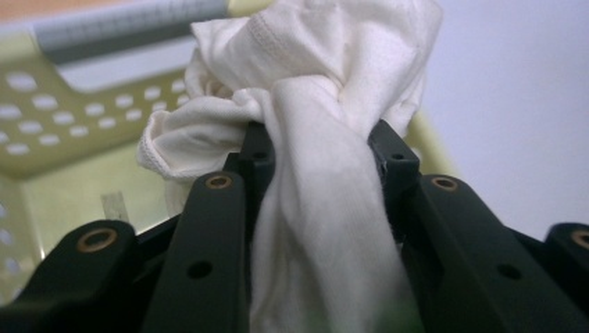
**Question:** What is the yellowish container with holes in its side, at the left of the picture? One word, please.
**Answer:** Basket

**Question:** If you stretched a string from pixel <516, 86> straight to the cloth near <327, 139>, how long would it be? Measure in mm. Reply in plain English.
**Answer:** The vector from pixel <516, 86> to the cloth near <327, 139> has a length of 292 millimetres.

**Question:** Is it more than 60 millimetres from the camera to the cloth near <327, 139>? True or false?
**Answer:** True

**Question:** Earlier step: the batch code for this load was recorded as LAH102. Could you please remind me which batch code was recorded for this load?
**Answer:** The batch code recorded for this load was LAH102.

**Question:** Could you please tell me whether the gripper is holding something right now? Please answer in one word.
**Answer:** Yes

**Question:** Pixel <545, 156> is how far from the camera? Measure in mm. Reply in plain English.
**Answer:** Pixel <545, 156> has a depth from the camera of 260 millimetres.

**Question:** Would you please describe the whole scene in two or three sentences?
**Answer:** A black gripper is holding a bunched-up white cloth in the middle of the view. Behind it is a pale yellow-green basket with holes in its side and a grey section on its rim. A plain, pale surface fills the right side of the background.

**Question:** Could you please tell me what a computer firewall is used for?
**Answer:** Blocking unwanted network traffic

